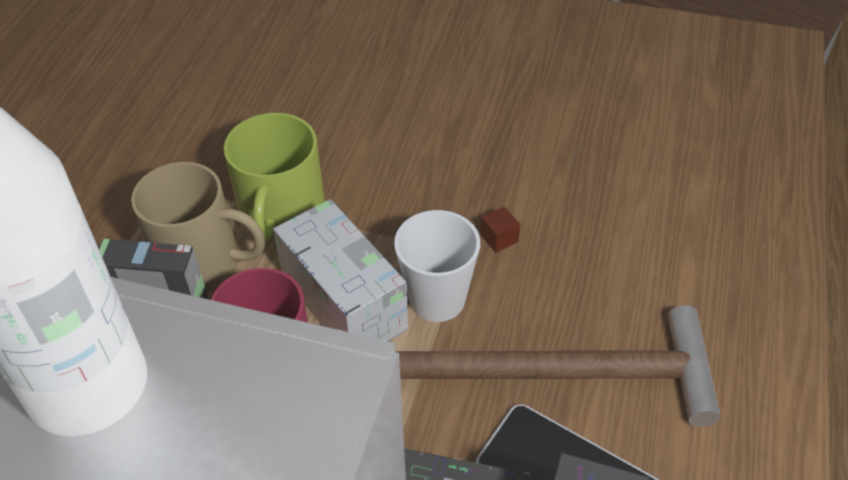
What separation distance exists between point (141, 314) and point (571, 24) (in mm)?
823

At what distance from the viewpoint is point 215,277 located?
0.907 metres

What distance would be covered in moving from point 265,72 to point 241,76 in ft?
0.094

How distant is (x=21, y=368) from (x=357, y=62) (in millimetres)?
786

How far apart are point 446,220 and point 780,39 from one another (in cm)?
55.6

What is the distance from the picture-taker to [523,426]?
0.810 meters

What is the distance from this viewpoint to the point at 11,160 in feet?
1.123

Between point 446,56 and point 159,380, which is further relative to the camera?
point 446,56

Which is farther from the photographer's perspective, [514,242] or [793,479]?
[514,242]

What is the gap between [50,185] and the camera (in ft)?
1.178

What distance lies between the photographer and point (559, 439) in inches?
31.55

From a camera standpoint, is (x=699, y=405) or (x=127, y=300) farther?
(x=699, y=405)

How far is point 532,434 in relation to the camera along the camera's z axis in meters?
0.805

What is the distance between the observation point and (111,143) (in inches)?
41.43

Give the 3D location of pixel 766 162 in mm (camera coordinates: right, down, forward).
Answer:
(371, -84, 1023)

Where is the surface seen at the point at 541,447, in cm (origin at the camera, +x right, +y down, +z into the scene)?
(9.9, 17.5, 79.7)

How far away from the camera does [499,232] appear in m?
0.926

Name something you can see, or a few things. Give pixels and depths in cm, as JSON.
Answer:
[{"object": "mug", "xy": [204, 233], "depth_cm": 85.9}]
